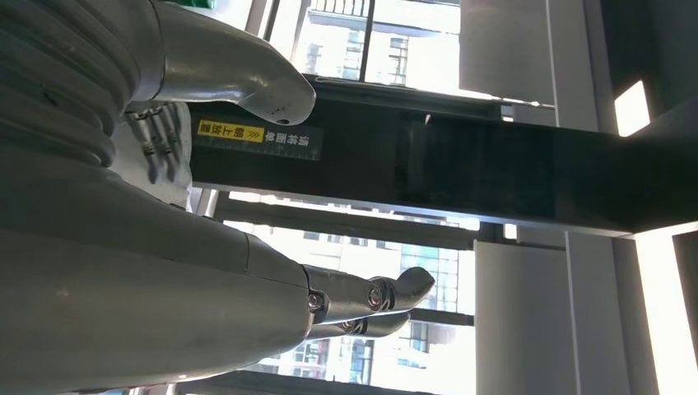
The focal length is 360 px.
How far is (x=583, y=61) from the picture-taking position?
1686mm

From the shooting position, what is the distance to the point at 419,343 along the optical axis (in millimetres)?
2018

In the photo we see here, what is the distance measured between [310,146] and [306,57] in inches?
81.09

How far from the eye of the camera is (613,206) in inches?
16.72

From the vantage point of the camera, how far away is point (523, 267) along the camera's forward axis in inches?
69.55

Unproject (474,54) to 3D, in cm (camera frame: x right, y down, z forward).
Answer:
(69.3, -80.8, 194.1)

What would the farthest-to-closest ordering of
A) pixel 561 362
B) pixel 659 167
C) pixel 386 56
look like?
pixel 386 56 > pixel 561 362 > pixel 659 167

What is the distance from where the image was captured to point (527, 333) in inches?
65.60

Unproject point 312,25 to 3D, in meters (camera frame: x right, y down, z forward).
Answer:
(-0.244, -1.180, 2.360)

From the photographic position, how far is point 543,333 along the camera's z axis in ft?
5.440

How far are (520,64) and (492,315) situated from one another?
1326 millimetres

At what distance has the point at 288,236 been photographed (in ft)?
7.778

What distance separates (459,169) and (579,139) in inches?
6.14

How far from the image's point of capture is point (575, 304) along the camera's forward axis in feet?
5.267

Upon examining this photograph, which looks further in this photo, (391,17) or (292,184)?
(391,17)

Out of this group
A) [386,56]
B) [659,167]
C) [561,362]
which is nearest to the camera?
[659,167]

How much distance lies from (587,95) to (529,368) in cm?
130.7

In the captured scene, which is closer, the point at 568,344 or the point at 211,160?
the point at 211,160

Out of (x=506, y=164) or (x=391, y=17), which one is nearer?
(x=506, y=164)

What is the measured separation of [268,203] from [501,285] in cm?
143.3

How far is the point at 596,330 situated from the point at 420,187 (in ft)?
5.359

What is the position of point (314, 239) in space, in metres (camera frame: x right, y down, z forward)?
(-0.231, 0.257, 2.351)

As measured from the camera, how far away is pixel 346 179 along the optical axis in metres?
0.441
